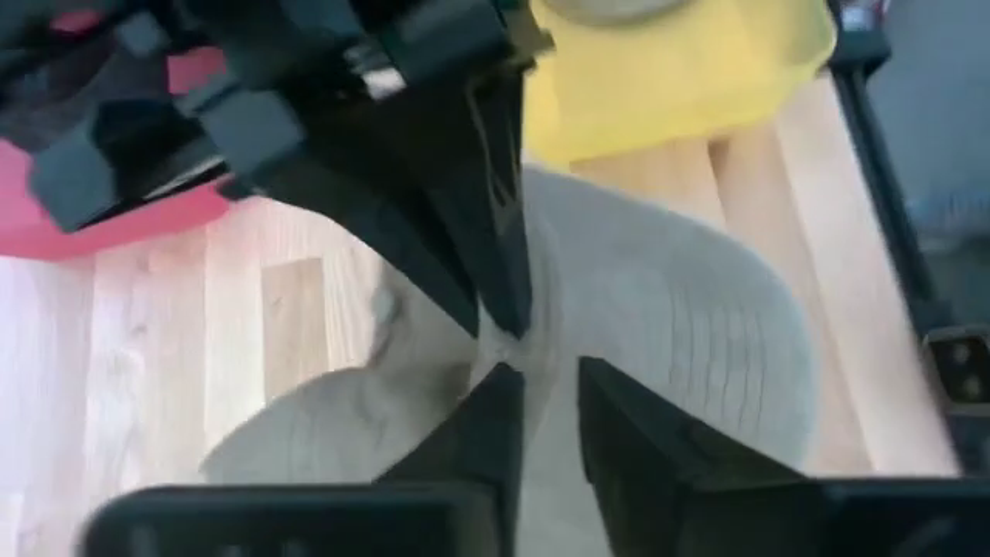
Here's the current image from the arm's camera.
1. How big is the sideways gap from the hand to the yellow tray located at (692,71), and which way? Roughly is fine. Tell me briefly.
About 13cm right, I think.
2. Please report the distance between the lens and the yellow tray. Roughly is fine. Tell me briefly.
It's roughly 36cm from the lens.
3. Camera frame question: should the TCP go up or down to point at the yellow tray? Tell me briefly.
Looks like up.
